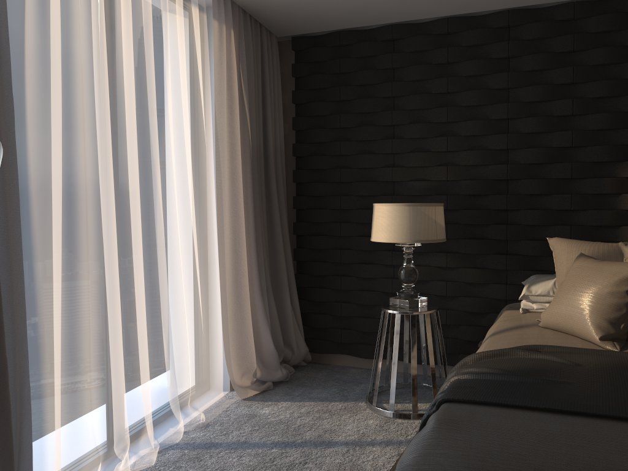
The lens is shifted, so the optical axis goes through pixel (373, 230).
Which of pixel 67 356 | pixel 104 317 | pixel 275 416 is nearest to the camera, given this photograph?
pixel 67 356

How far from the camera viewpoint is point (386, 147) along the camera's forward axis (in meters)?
3.84

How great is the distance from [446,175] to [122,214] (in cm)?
209

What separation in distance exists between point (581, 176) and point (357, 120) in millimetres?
1584

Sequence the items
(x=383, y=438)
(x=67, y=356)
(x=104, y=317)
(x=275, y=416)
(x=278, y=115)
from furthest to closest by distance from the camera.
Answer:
(x=278, y=115), (x=275, y=416), (x=383, y=438), (x=104, y=317), (x=67, y=356)

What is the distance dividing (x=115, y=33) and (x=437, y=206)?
1.85 metres

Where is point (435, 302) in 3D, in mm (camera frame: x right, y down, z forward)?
(437, 508, 3779)

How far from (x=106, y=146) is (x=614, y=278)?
2.24 metres

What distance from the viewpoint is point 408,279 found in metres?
3.27

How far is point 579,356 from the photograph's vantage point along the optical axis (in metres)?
2.12

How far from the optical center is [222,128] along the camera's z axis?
324cm

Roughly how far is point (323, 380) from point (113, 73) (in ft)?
7.83

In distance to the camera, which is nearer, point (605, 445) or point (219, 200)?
point (605, 445)

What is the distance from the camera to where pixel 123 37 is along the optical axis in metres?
2.34

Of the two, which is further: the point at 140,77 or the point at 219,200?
the point at 219,200

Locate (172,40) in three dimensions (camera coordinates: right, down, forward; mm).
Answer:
(-1038, -980, 2793)

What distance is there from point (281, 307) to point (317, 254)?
496 mm

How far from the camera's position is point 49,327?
197 cm

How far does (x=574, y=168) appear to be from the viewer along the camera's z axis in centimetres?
340

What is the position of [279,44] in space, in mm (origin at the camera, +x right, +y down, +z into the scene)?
(-729, -1444, 4195)

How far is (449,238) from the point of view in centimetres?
374

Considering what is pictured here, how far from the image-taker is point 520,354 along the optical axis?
215cm

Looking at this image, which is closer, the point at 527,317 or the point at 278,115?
the point at 527,317
